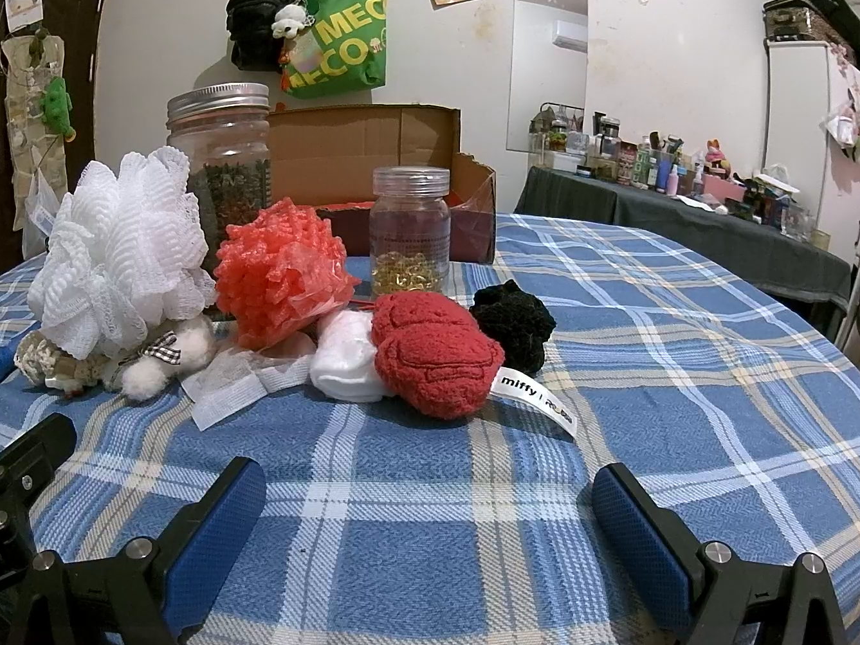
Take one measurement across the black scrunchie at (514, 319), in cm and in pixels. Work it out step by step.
Physical size ~ 4.0 cm
Edge pixels: (492, 285), (543, 364)
Size in pixels = sqrt((543 - 492)**2 + (364 - 285)**2) = 94 px
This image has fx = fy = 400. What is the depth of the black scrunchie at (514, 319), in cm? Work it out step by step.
Distance = focal length * physical size / size in pixels = 400 * 4.0 / 94 = 17.0 cm
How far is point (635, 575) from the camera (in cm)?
7.5
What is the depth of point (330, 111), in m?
0.445
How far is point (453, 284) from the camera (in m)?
0.254
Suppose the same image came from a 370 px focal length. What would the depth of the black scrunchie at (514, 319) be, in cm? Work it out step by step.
Distance = focal length * physical size / size in pixels = 370 * 4.0 / 94 = 15.7 cm
